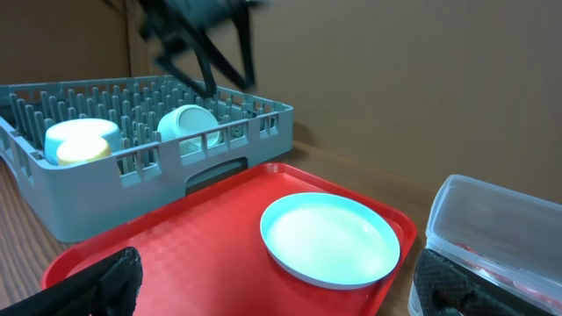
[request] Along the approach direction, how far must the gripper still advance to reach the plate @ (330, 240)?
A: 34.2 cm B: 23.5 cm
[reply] B
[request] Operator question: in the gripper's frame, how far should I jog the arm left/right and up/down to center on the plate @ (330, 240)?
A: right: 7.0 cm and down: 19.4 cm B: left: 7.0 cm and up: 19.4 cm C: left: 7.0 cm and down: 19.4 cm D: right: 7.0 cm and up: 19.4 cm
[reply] A
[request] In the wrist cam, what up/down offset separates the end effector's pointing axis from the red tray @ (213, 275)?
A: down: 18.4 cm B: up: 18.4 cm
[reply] A
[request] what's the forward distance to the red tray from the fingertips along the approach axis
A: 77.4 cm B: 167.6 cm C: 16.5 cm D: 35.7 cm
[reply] C
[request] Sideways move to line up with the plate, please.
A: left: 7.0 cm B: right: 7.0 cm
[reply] B
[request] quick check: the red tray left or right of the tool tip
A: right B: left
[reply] B
